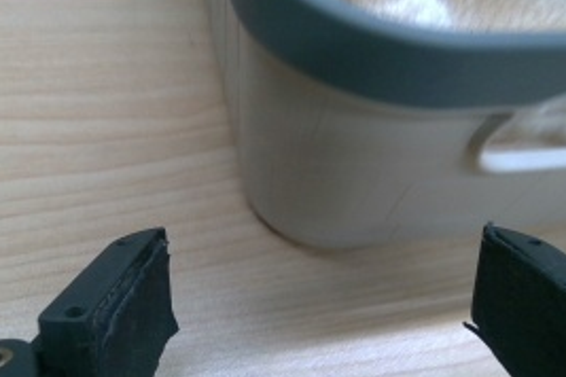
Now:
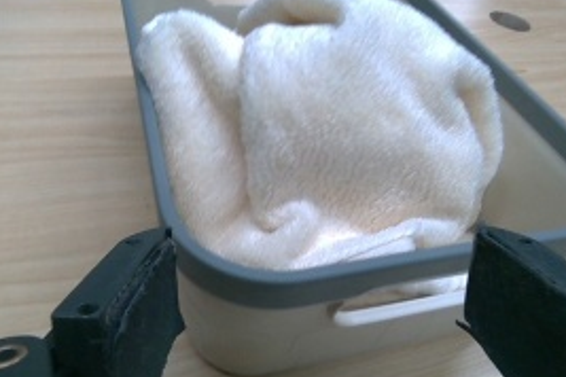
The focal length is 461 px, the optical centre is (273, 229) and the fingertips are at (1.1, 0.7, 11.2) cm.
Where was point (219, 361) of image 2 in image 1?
[285, 226]
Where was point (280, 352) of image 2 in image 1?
[379, 213]
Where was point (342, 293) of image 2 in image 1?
[517, 94]
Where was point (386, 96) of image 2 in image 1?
out of view
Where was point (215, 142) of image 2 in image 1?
out of view
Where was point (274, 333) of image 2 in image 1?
[383, 172]
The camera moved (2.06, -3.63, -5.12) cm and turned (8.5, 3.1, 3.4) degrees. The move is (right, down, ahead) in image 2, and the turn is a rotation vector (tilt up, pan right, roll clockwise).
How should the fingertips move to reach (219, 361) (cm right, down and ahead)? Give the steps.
Match in image 1: (285, 226)
Lens distortion: small
Without the rotation = (285, 226) rotated by (-8.5, -3.1, -3.4) degrees = (262, 295)
Parallax in y = 295 − 361 = -66 px
Pixels from centre = 295 − 229 = 66 px
Depth = (focal length × move down − pixels from centre × move ahead) ÷ parallax = (461 × (-3.63) − 66 × (-5.12)) ÷ (-66) = (-1673.43 − (-337.92)) ÷ (-66) = -1335.51 ÷ (-66) = 20.2 cm
Right of the camera = (x − centre x) × depth ÷ focal length = (219 − 273) × 20.2 ÷ 461 = -2.4 cm
Down from the camera = (y − centre y) × depth ÷ focal length = (361 − 229) × 20.2 ÷ 461 = 5.8 cm
Offset = (right, down, depth) − fingertips = (-2.4, 5.8, 20.2) − (1.1, 0.7, 11.2) = (-3.5, 5.1, 9.0) cm
Between the fingers? no
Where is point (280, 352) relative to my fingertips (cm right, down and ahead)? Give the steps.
Match in image 1: (379, 213)
Lens distortion: small
Without the rotation = (379, 213) rotated by (-8.5, -3.1, -3.4) degrees = (354, 276)
Parallax in y = 276 − 352 = -76 px
Pixels from centre = 276 − 229 = 47 px
Depth = (focal length × move down − pixels from centre × move ahead) ÷ parallax = (461 × (-3.63) − 47 × (-5.12)) ÷ (-76) = (-1673.43 − (-240.64)) ÷ (-76) = -1432.79 ÷ (-76) = 18.9 cm
Right of the camera = (x − centre x) × depth ÷ focal length = (280 − 273) × 18.9 ÷ 461 = 0.3 cm
Down from the camera = (y − centre y) × depth ÷ focal length = (352 − 229) × 18.9 ÷ 461 = 5.0 cm
Offset = (right, down, depth) − fingertips = (0.3, 5.0, 18.9) − (1.1, 0.7, 11.2) = (-0.8, 4.3, 7.7) cm
Between the fingers? no
